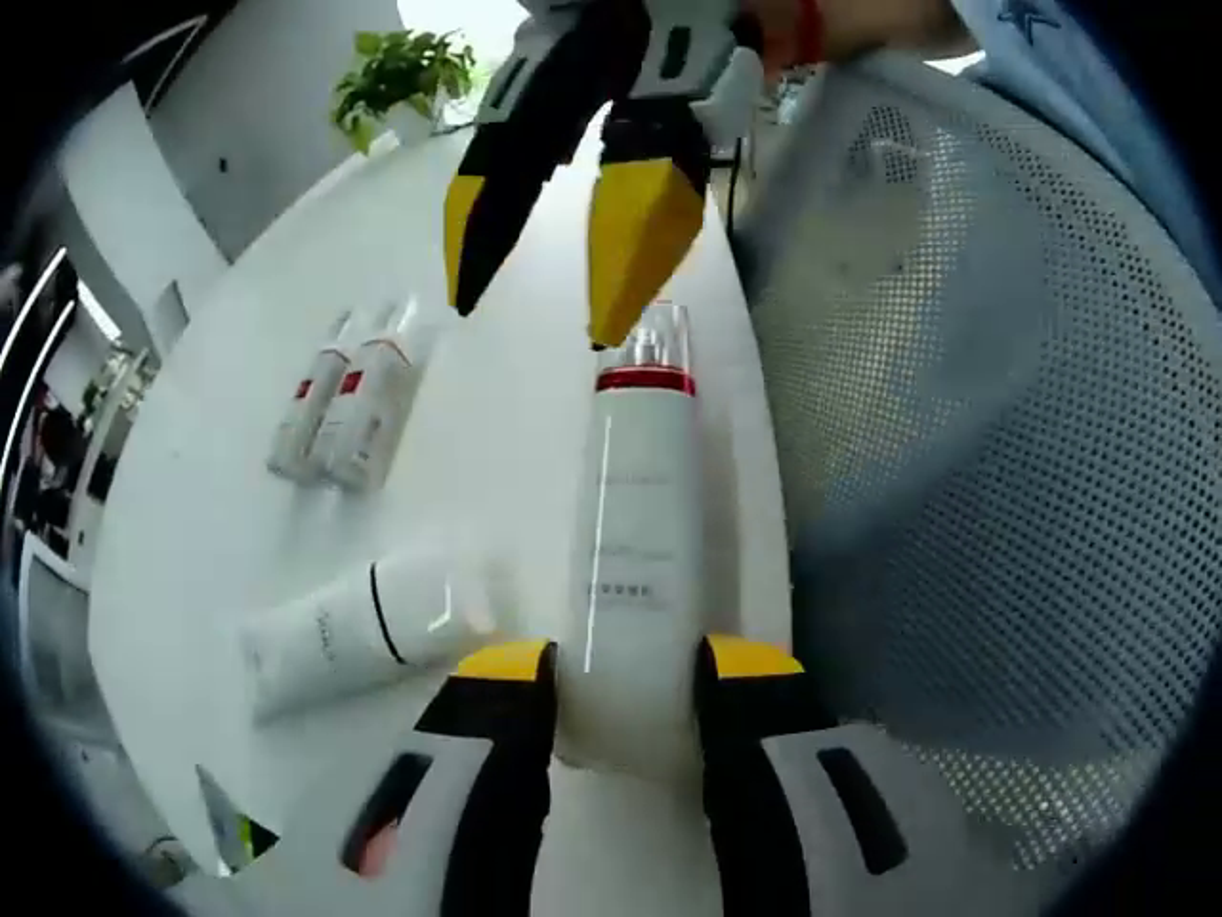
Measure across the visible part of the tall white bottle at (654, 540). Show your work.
Actual span: about 3.5 cm
Edges: (575, 537), (701, 543)
Apparent span = sqrt((701 - 575)^2 + (543 - 537)^2) = 126 px
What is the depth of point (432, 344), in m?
0.223
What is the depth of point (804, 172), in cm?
15.9
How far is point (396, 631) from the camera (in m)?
0.115
